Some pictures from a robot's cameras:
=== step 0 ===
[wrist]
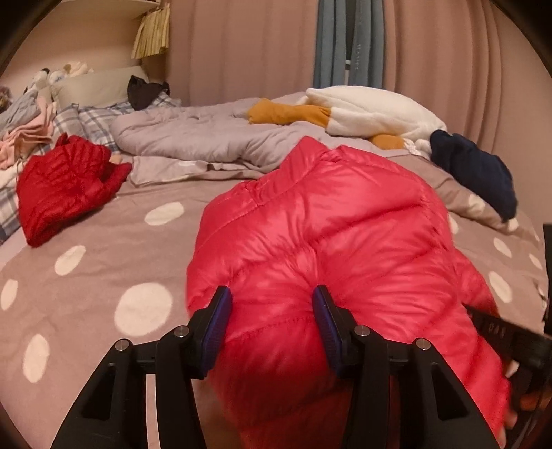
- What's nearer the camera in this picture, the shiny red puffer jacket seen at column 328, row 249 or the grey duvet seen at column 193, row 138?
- the shiny red puffer jacket
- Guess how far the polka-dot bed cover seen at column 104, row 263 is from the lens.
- 8.7 in
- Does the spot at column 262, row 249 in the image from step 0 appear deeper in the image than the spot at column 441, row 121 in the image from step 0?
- no
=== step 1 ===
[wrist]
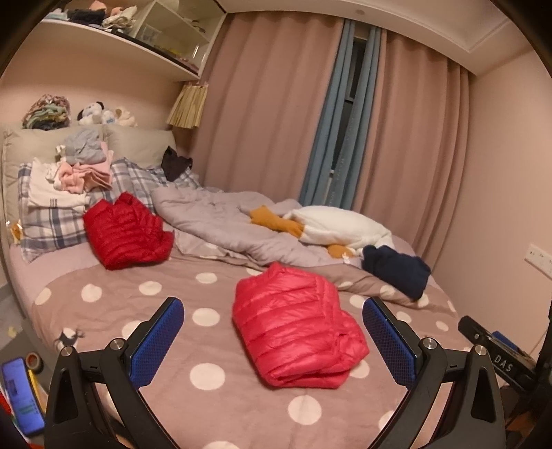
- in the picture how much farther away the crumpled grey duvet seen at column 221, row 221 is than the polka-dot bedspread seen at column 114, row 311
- 23.6 in
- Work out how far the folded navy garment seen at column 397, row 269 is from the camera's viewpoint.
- 29.1 in
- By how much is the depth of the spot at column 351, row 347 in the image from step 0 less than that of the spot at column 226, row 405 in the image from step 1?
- 8.5 in
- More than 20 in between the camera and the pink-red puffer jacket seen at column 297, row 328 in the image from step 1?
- no
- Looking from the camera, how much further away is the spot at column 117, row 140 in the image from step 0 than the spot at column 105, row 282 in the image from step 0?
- 14.4 in
